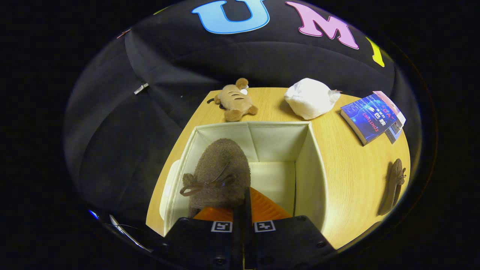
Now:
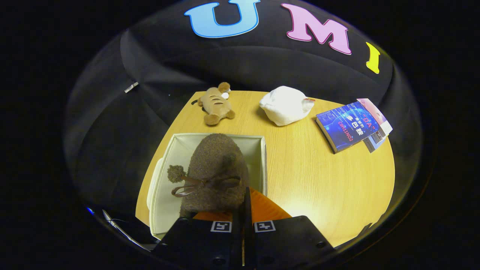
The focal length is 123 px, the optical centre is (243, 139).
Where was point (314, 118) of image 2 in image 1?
[339, 111]
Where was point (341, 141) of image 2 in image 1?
[368, 132]
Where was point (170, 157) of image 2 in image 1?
[190, 154]
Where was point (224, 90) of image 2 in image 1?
[242, 86]
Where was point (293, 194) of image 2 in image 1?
[330, 192]
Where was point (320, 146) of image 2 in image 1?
[349, 138]
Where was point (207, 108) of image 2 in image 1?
[227, 105]
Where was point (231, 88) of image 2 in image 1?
[249, 85]
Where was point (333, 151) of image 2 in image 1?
[362, 143]
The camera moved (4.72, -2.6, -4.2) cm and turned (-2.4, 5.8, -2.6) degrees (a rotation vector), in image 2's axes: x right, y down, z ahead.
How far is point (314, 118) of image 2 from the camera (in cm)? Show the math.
Match in image 1: (339, 111)
Lens distortion: too large to triangulate
Estimated depth: about 43.3 cm
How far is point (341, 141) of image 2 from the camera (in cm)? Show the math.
Match in image 1: (368, 132)
Lens distortion: too large to triangulate
Estimated depth: about 31.3 cm
